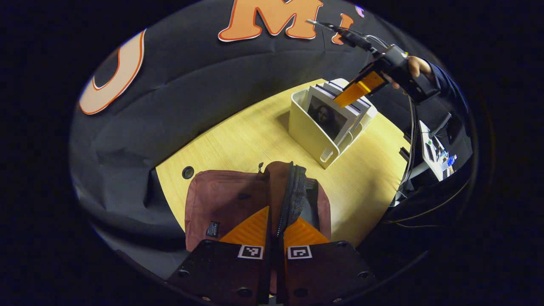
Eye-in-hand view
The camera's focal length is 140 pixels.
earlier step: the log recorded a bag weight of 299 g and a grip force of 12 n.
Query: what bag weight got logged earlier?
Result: the bag weight logged earlier was 299 g.
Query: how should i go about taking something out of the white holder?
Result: grip one flat item by its top edge and lift it straight up while keeping the holder steady.
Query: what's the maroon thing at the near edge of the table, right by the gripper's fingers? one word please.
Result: bag
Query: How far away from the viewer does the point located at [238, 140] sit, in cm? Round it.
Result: Depth: 50 cm.
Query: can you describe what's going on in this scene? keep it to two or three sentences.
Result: a gripper with orange fingers is at a maroon bag on a light wooden table, and a white holder with flat items in it sits further back. another device with an orange finger is reaching into that holder, with a hand on it. dark fabric with big orange letters hangs behind the table.
